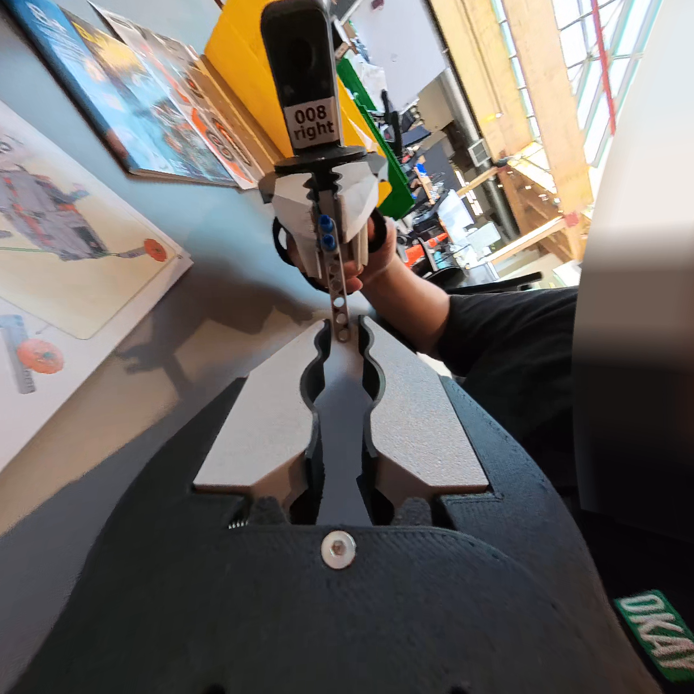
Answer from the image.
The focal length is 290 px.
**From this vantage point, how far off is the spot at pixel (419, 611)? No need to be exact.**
4 cm

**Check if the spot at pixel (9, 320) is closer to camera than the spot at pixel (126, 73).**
Yep

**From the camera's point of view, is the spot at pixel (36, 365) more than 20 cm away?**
Nope

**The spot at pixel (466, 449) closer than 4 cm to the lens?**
Nope

